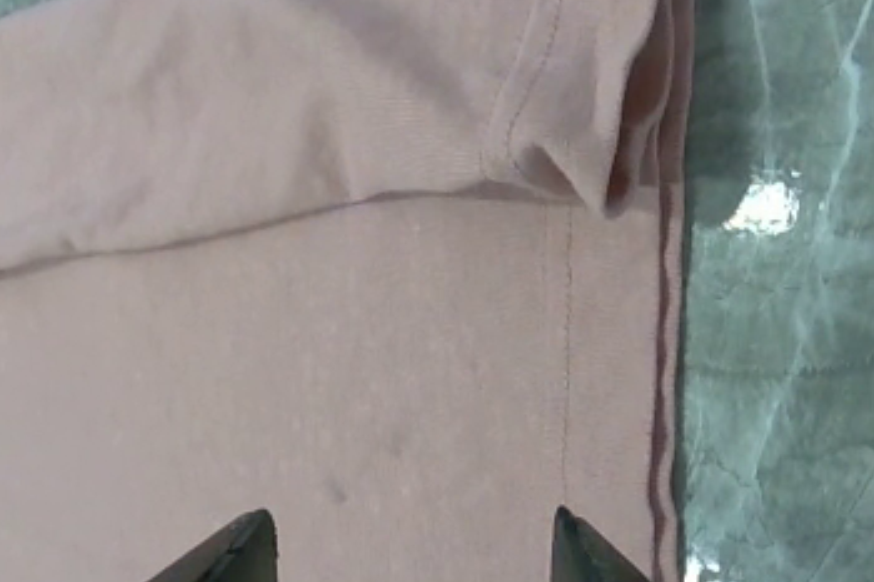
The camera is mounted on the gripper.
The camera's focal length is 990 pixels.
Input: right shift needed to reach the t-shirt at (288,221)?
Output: no
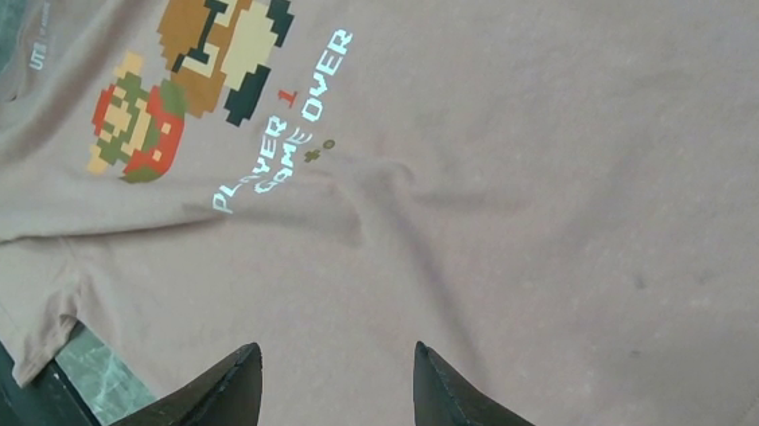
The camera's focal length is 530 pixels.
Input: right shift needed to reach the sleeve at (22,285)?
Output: no
